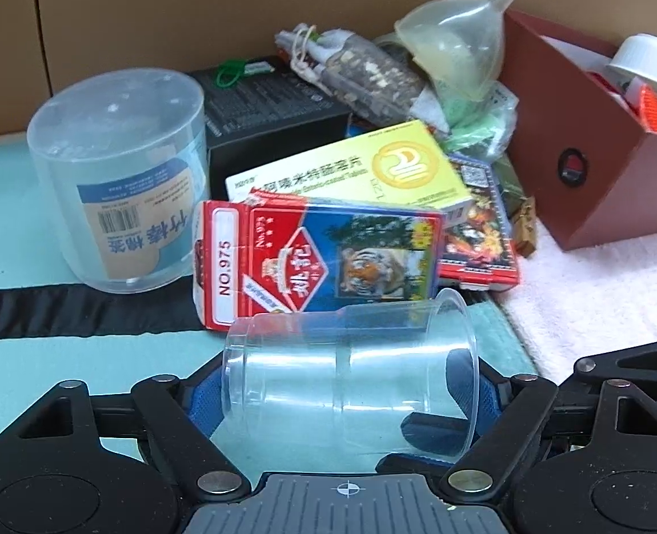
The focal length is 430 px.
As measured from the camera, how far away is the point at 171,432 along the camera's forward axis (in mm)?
76

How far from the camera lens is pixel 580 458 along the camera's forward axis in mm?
59

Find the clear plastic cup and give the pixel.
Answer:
(351, 381)

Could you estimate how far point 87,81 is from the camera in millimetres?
178

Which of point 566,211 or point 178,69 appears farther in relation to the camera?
point 178,69

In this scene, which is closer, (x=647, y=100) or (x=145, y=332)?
(x=145, y=332)

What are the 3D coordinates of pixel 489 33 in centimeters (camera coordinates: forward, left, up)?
(25.3, -11.3, 16.5)

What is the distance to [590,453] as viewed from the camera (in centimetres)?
6.0

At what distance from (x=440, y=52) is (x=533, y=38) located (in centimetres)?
7.2

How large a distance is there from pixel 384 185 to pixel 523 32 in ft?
0.574

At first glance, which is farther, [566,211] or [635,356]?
[566,211]

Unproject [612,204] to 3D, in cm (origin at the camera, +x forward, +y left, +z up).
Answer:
(22.8, -18.2, 3.9)

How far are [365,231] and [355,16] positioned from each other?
0.681 ft

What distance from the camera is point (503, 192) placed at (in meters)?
0.254

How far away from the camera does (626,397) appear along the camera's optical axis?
77mm

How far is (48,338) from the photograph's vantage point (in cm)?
17.2

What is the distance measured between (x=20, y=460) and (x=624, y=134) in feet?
0.946

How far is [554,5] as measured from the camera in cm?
30.3
